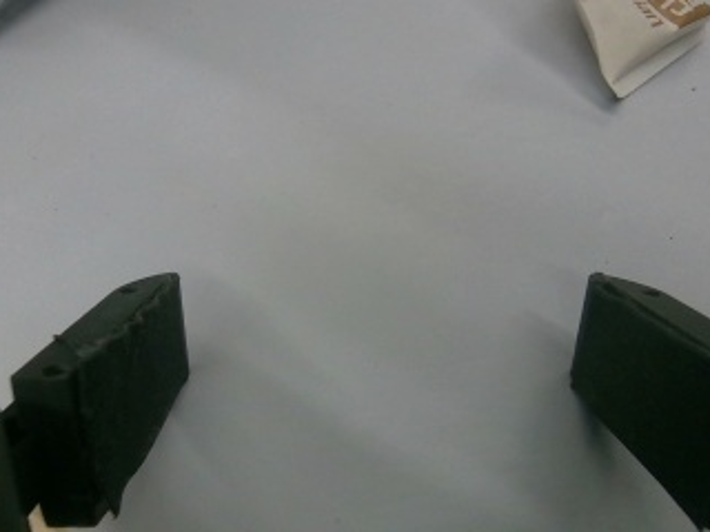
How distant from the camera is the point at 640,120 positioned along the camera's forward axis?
135mm

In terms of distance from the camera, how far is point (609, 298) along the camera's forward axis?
0.257ft

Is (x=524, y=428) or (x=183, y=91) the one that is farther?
(x=183, y=91)

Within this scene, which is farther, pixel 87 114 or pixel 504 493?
pixel 87 114

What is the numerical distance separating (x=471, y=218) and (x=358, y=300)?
3.5 cm

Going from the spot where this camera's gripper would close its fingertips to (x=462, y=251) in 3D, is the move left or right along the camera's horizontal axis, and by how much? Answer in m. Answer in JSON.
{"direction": "right", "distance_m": 0.021}

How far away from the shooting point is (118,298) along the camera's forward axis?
0.245ft

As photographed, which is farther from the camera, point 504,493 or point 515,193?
point 515,193

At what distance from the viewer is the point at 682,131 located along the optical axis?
0.133 meters

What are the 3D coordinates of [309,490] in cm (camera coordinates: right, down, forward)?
(-0.9, 4.3, 9.1)

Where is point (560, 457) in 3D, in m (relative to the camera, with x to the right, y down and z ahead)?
(0.040, 0.038, 0.096)

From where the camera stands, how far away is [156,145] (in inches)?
4.98

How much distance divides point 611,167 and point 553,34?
5.1 cm

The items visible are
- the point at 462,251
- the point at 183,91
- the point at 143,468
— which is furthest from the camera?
the point at 183,91

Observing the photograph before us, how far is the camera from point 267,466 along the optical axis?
0.305 ft

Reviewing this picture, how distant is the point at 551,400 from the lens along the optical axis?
10.1 cm

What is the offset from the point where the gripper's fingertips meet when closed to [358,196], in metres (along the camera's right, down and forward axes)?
(-0.003, -0.024, 0.008)

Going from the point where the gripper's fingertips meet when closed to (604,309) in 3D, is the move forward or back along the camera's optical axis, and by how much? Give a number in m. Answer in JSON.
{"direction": "back", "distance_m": 0.033}

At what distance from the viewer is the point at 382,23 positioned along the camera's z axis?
0.150 meters

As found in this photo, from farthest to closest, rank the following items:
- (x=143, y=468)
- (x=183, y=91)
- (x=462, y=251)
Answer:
(x=183, y=91)
(x=462, y=251)
(x=143, y=468)

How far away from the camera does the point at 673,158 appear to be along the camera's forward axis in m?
0.130

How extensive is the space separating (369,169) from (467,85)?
0.137 ft

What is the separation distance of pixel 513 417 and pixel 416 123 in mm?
79

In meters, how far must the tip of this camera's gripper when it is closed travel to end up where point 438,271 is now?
0.016

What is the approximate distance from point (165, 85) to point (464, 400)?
0.383 ft

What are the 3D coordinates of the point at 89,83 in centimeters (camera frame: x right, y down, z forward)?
(-7.7, -5.3, 13.6)

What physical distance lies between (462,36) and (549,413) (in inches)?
4.40
